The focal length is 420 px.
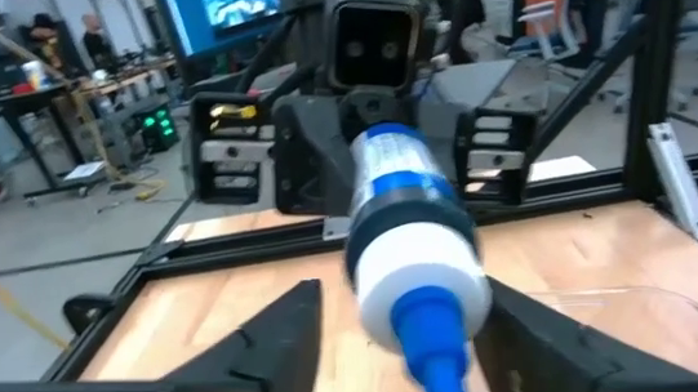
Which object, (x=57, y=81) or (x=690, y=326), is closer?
(x=690, y=326)

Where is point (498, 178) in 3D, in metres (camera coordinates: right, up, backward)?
(0.085, 0.010, -0.237)

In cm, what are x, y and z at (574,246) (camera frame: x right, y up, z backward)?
(28.0, -6.3, -51.0)

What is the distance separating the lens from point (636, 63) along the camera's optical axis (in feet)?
1.68

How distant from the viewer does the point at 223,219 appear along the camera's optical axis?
760 millimetres

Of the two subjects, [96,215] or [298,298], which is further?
[96,215]

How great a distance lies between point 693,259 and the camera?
1.474ft

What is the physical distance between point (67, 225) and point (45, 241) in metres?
0.24

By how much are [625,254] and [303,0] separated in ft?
1.49

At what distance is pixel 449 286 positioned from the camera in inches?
3.09

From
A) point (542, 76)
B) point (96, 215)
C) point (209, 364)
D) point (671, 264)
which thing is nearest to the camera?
point (209, 364)

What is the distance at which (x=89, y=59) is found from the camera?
428.5 centimetres

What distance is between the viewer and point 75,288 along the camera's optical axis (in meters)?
2.36

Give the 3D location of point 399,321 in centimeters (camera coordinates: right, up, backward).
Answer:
(0.9, -2.3, -7.6)

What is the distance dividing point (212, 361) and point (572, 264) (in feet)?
1.67

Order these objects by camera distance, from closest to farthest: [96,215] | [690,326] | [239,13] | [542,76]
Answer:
[690,326], [239,13], [96,215], [542,76]

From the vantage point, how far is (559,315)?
0.254 ft

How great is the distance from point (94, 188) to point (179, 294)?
12.665 ft

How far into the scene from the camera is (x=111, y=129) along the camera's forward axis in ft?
12.71

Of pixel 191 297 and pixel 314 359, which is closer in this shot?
pixel 314 359

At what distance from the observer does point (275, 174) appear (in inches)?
8.02

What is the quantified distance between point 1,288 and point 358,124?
3.21m

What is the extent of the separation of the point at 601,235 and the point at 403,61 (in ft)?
1.42
